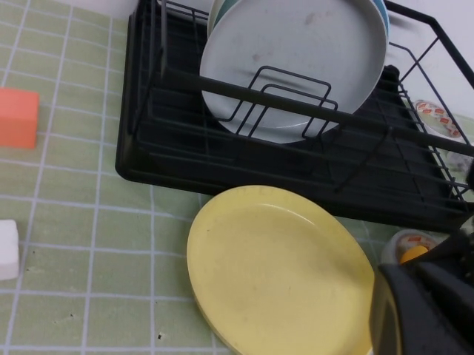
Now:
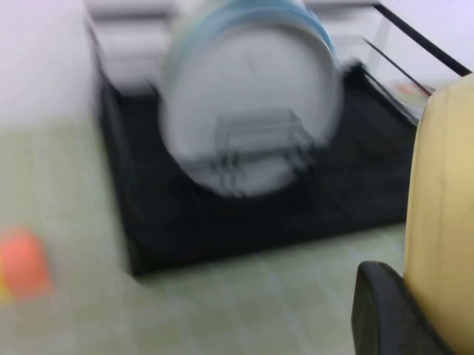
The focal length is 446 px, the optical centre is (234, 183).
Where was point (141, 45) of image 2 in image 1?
out of view
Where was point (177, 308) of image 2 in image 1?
[151, 216]
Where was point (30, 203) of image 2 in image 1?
[35, 68]
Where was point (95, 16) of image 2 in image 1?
out of view
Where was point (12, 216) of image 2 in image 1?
[13, 73]
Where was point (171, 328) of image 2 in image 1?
[140, 232]
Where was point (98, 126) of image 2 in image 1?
[122, 21]
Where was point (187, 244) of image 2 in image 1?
[181, 161]
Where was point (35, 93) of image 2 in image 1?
out of view
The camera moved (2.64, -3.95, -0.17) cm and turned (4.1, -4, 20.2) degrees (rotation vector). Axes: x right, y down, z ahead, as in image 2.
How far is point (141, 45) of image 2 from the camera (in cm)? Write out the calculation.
In image 1: out of view, so can't triangulate
Depth ≈ 66.1 cm
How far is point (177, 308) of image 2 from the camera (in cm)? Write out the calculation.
In image 1: (151, 216)
Lens distortion: small
Without the rotation = (151, 216) rotated by (-4.1, 4, -20.2) degrees = (204, 269)
Shift in y = 269 − 308 = -39 px
Pixels from centre = 269 − 183 = 86 px
Depth = (focal length × move down − pixels from centre × move ahead) / shift = (446 × (-3.95) − 86 × (-0.17)) / (-39) = (-1761.7 − (-14.62)) / (-39) = -1747.08 / (-39) = 44.8 cm
